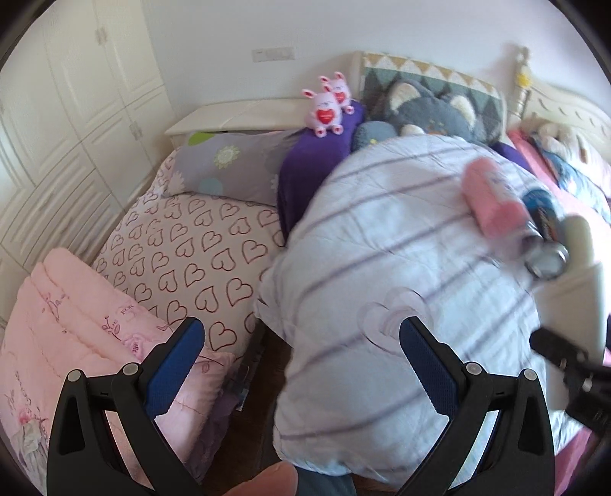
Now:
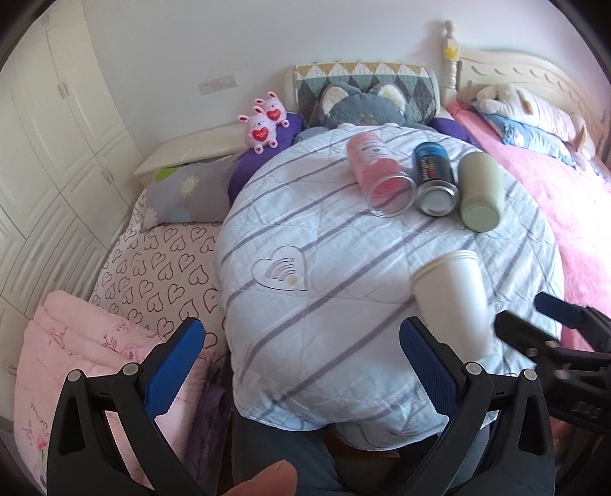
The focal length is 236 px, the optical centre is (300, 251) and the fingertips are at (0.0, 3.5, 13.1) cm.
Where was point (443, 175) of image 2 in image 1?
[559, 236]
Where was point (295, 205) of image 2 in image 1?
[408, 229]
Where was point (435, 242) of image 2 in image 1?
[538, 308]
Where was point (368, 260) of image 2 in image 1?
[489, 324]
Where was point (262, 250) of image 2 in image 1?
[373, 289]
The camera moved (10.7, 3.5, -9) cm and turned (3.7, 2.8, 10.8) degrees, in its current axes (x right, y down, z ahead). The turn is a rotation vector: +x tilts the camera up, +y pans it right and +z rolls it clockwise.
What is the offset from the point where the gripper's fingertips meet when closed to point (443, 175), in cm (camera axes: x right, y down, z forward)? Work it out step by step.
Match in image 1: (559, 236)
Lens distortion: too large to triangulate
Depth by eye ≈ 24.9 cm
Right of the camera ≈ 18.2 cm
Down from the camera ≈ -9.7 cm
From the fingertips = (right, down, depth) - fingertips = (18.2, -9.7, 24.9) - (0.0, 3.5, 13.1) = (18.2, -13.2, 11.8) cm
Between the fingers? no
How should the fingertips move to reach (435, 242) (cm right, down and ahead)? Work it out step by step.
Match in image 1: (538, 308)
Lens distortion: too large to triangulate
Depth by eye ≈ 25.6 cm
Right of the camera ≈ 16.7 cm
Down from the camera ≈ -1.0 cm
From the fingertips = (right, down, depth) - fingertips = (16.7, -1.0, 25.6) - (0.0, 3.5, 13.1) = (16.7, -4.5, 12.5) cm
Between the fingers? no
